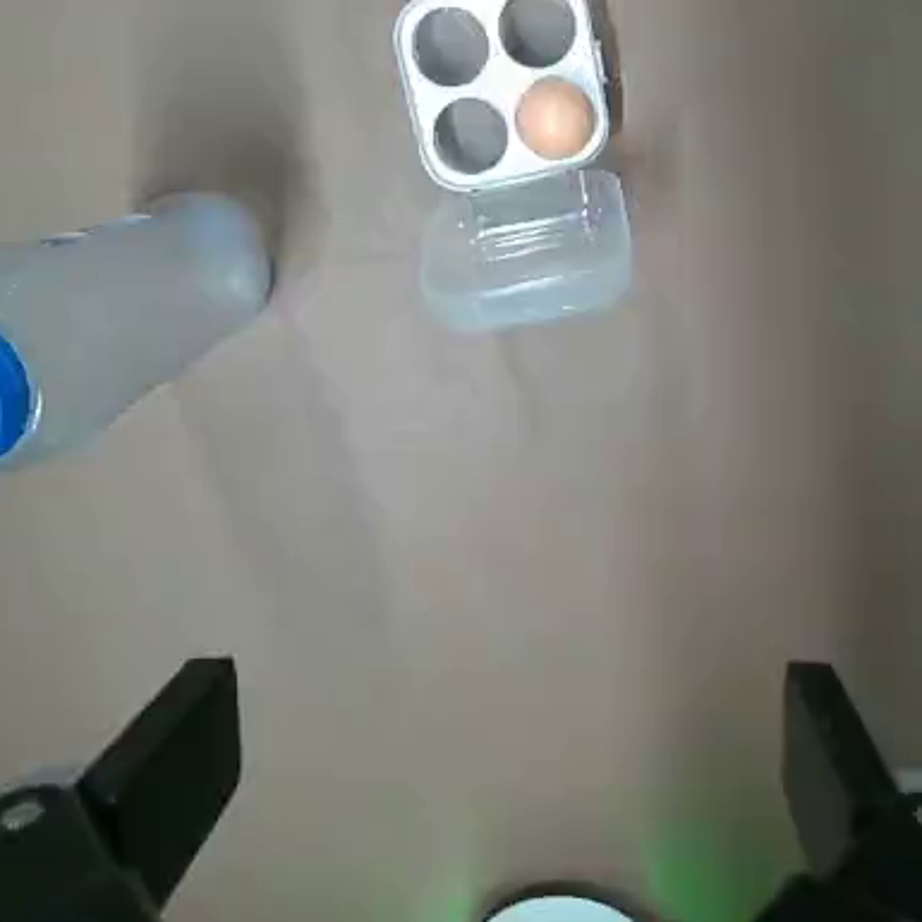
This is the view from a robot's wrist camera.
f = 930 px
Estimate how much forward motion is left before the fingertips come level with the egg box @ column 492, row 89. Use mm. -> It's 361 mm.
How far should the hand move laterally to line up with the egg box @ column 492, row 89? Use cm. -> Roughly 3.8 cm to the left.
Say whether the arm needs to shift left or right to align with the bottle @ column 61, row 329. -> My answer: left.
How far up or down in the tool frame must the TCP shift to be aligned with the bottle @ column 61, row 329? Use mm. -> It's 43 mm up.
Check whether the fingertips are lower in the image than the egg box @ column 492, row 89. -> Yes.
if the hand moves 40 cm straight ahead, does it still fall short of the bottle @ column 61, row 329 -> no
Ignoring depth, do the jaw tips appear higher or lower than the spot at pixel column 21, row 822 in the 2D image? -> The jaw tips are higher in the 2D image.
